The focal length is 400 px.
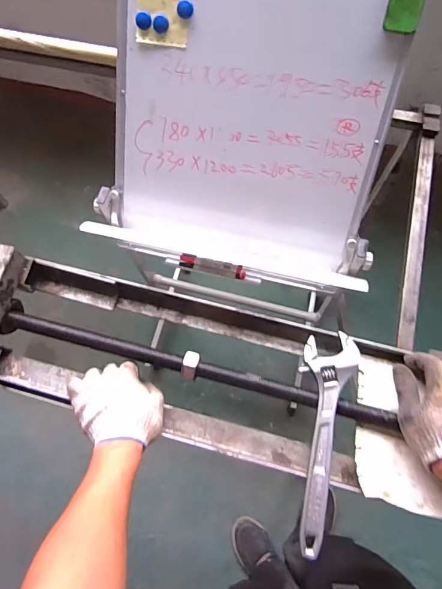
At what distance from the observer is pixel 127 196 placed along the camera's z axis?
823 mm

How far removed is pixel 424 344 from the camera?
1663 mm

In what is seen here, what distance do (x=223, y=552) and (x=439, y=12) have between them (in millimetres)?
1793

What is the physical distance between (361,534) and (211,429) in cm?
91.2

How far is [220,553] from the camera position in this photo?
4.472 feet

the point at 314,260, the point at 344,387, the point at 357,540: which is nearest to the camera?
the point at 344,387

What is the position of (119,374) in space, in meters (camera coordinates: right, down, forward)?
(-0.152, 0.118, 0.612)

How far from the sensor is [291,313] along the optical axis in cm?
120.5

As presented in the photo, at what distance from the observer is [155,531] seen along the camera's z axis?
1.40m

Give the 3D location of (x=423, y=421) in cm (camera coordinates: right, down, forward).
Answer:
(26.1, 16.3, 52.9)

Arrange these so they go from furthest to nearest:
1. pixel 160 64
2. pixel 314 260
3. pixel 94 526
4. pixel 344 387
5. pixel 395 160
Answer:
pixel 395 160 > pixel 314 260 > pixel 160 64 > pixel 344 387 > pixel 94 526

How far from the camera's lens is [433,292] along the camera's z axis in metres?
1.67

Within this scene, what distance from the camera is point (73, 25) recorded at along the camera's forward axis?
4.737 feet

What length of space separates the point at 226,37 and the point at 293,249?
15.76 inches

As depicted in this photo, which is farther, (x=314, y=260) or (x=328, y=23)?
(x=314, y=260)

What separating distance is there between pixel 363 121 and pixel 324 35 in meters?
0.15

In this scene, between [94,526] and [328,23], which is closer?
[94,526]

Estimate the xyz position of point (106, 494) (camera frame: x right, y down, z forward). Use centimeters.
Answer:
(-12.6, 22.0, 46.0)

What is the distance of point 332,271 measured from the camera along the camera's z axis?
2.629ft

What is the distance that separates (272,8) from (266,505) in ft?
4.50

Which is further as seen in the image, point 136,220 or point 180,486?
point 180,486

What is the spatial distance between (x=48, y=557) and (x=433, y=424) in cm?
45.7

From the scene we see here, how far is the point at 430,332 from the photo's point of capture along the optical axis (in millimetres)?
1657
